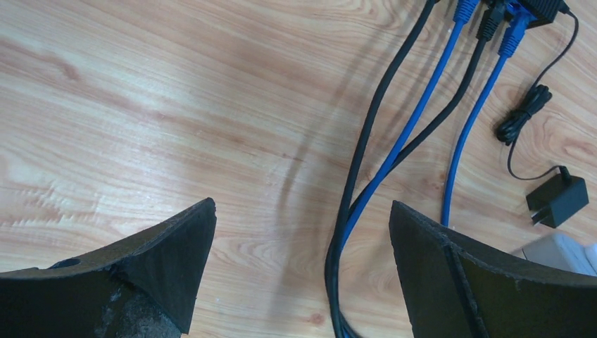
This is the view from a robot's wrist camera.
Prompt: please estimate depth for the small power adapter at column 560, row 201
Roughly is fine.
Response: Around 302 mm.

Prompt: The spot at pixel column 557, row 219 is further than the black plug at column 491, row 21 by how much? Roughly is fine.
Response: By about 63 mm.

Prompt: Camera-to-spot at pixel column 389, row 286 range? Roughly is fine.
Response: Somewhere near 297 mm.

